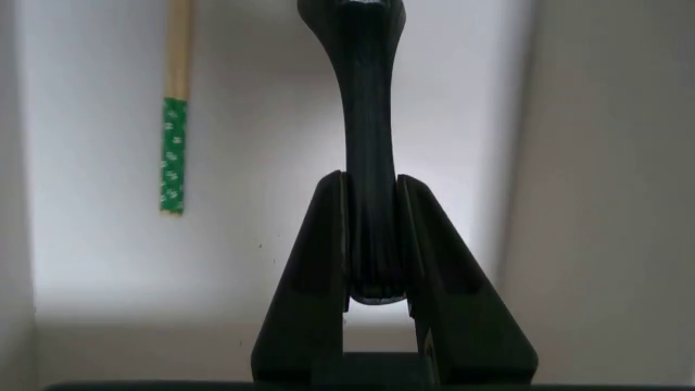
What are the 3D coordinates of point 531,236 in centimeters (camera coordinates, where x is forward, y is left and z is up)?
(24.1, -12.9, -2.8)

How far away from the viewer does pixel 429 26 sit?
0.785 ft

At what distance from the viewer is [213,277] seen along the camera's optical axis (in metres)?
0.257

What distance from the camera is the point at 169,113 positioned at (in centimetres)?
22.6

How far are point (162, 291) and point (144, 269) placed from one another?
0.020 metres

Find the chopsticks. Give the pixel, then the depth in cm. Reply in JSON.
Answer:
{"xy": [174, 109], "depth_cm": 22.6}

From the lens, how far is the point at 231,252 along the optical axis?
0.258 meters

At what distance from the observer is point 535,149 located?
239 mm

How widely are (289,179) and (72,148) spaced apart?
137 millimetres

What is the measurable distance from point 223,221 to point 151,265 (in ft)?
0.191

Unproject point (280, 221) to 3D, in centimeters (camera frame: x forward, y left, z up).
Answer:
(26.0, 4.6, -1.9)

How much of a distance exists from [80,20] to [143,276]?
6.56 inches

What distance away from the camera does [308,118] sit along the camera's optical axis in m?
0.247

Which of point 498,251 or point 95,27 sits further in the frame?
point 498,251

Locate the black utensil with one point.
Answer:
[364, 88]

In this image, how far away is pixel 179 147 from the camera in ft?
0.759

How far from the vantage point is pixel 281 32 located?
228 mm
